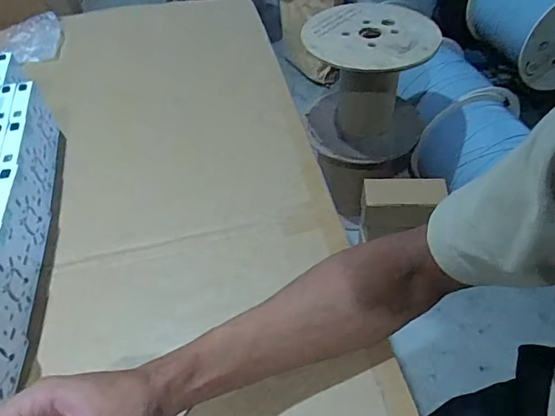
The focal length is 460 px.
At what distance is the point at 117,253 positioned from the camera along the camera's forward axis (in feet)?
1.729

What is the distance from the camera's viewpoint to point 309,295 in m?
0.396

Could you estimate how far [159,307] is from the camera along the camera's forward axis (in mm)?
484

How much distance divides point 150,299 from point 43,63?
557 mm

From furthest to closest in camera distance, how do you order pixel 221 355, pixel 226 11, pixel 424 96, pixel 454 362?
1. pixel 424 96
2. pixel 454 362
3. pixel 226 11
4. pixel 221 355

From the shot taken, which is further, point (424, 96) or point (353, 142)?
point (424, 96)

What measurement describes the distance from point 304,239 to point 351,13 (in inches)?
35.02

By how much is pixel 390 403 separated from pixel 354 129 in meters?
0.923

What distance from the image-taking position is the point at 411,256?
1.324 feet

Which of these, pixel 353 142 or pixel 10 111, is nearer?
pixel 10 111

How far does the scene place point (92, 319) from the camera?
0.473 meters

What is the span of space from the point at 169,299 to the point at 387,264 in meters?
0.234

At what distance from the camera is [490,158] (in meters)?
1.201

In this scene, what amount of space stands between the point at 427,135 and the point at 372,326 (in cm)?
101.5

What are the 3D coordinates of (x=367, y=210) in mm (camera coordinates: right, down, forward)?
(228, 6, 1148)

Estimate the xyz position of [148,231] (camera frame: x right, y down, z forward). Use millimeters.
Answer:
(-155, 28, 551)

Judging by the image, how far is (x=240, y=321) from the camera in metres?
0.379

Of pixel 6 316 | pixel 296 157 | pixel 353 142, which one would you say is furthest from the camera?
pixel 353 142

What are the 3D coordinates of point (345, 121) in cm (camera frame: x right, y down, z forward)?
(18.2, -23.1, 121.3)

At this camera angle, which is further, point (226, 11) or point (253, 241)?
point (226, 11)

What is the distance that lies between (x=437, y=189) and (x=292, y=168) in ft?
2.271

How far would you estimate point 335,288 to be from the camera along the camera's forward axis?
0.397 m

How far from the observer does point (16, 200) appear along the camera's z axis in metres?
0.499
